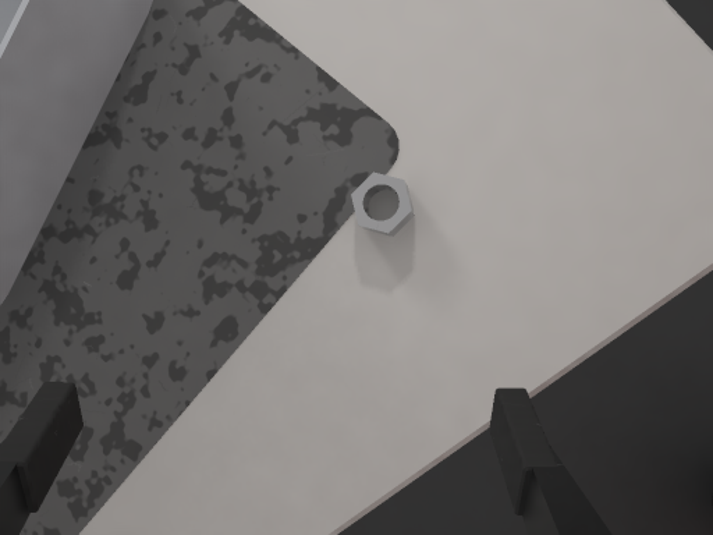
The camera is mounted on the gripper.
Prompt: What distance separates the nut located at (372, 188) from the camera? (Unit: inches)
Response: 8.9 inches

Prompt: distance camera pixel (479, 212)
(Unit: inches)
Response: 8.9 inches

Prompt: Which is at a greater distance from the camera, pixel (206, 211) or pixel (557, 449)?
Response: pixel (557, 449)

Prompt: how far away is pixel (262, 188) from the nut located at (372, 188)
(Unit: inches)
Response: 1.8 inches

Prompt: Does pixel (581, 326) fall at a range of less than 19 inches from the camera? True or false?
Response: true

